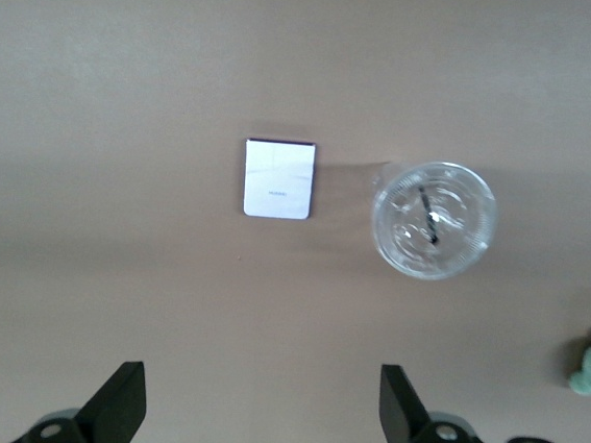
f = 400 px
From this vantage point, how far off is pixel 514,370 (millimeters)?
Approximately 529 millimeters.
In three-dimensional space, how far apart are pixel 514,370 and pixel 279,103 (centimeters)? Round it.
Approximately 46 centimeters.
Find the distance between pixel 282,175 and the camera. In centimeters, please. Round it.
Approximately 45 centimeters.
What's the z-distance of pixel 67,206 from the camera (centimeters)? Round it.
Approximately 47 centimeters.
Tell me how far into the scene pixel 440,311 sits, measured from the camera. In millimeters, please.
Approximately 507 millimeters.
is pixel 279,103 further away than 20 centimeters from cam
Yep.
